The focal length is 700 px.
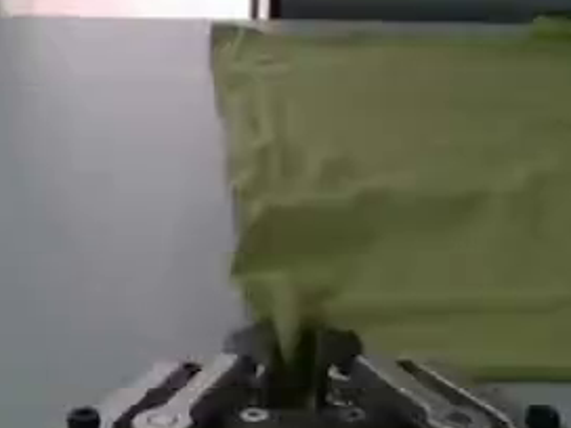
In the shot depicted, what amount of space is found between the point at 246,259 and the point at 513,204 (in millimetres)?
133

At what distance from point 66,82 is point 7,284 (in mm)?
228

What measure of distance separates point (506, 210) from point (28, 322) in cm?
20.9

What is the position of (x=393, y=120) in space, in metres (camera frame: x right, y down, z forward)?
(0.063, -0.055, 0.409)

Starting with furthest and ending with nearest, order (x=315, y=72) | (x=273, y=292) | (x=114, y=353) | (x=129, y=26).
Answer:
(x=129, y=26) → (x=315, y=72) → (x=273, y=292) → (x=114, y=353)

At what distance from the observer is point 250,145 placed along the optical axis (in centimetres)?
36.7

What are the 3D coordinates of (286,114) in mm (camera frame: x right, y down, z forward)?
(0, -59, 410)

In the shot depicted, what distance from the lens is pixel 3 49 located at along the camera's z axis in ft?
1.654

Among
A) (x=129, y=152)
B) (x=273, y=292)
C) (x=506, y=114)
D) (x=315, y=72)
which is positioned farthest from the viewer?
(x=315, y=72)

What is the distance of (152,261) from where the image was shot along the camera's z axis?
268 mm

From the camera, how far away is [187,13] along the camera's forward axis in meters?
1.715

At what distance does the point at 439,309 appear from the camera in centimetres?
25.2

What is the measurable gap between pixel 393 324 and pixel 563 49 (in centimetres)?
40.9

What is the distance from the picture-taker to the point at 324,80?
0.470 meters

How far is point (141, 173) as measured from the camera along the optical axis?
1.101 feet

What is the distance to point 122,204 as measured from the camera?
1.008 feet

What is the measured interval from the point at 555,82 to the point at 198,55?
255mm

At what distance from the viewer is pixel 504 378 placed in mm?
227

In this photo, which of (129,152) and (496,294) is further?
(129,152)

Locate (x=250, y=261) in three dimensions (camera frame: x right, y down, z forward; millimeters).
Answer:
(-14, 18, 270)

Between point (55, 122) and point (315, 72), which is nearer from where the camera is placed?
point (55, 122)

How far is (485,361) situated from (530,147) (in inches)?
7.51

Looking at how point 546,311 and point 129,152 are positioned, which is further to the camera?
point 129,152
